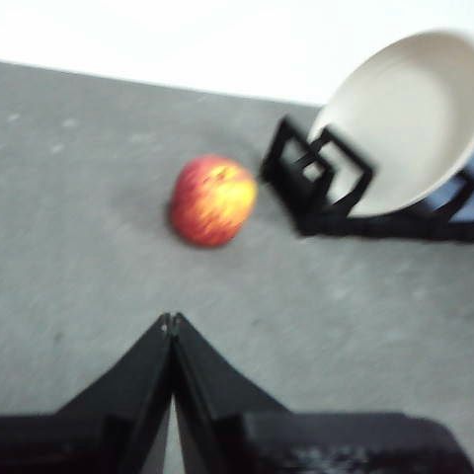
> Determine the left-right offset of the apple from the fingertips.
3.5 cm right, more or less.
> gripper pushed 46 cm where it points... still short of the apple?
Nope
